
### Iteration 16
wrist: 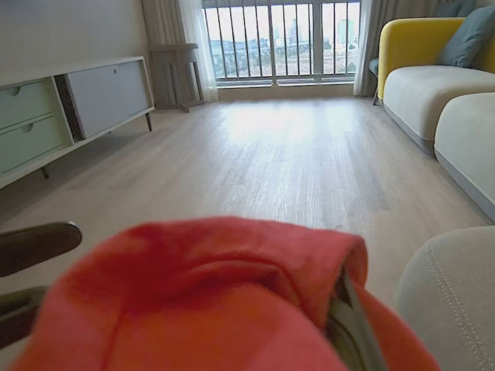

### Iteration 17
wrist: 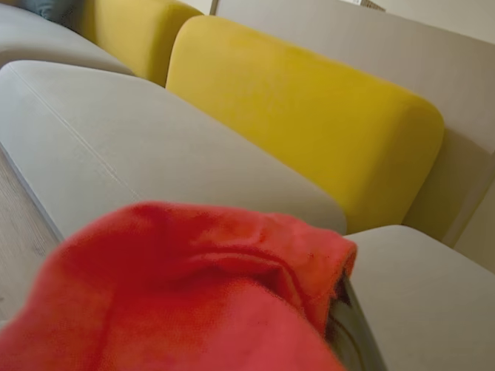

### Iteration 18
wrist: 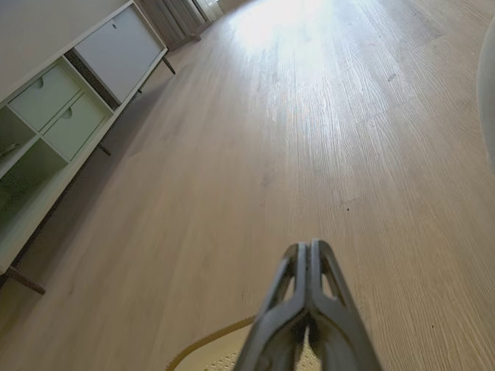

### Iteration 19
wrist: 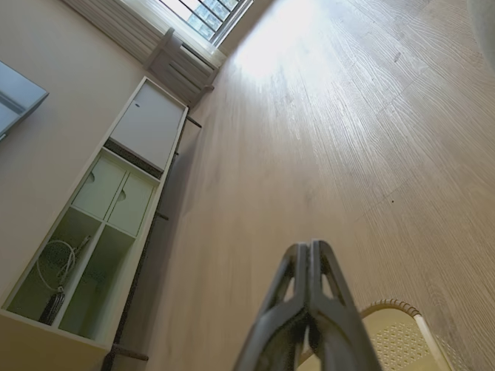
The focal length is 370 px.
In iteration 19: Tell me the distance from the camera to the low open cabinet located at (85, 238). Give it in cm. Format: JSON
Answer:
{"result_cm": 168}
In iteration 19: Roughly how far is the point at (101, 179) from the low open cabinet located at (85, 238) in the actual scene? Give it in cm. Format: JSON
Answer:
{"result_cm": 30}
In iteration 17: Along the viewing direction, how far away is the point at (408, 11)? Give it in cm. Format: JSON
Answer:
{"result_cm": 150}
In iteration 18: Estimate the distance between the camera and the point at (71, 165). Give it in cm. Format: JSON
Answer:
{"result_cm": 163}
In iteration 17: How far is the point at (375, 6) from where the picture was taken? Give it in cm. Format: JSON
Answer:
{"result_cm": 151}
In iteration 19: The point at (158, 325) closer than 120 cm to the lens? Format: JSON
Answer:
{"result": false}
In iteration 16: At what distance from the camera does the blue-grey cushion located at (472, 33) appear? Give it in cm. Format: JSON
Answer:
{"result_cm": 213}
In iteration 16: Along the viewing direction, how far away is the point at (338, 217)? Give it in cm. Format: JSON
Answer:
{"result_cm": 131}
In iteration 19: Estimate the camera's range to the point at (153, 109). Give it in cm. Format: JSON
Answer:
{"result_cm": 254}
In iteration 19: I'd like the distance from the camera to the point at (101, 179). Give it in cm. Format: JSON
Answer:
{"result_cm": 184}
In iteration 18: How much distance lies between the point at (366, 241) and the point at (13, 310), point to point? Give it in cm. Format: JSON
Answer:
{"result_cm": 130}
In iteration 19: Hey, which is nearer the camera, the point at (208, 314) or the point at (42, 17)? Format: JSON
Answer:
{"result": "point at (208, 314)"}
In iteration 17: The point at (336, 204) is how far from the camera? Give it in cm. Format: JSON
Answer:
{"result_cm": 94}
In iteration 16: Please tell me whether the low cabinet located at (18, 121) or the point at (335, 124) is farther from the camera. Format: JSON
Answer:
{"result": "point at (335, 124)"}
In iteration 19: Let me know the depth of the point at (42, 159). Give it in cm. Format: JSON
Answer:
{"result_cm": 216}
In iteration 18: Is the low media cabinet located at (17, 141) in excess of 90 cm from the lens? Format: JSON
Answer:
{"result": true}
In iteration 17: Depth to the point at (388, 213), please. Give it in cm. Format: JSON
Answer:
{"result_cm": 102}
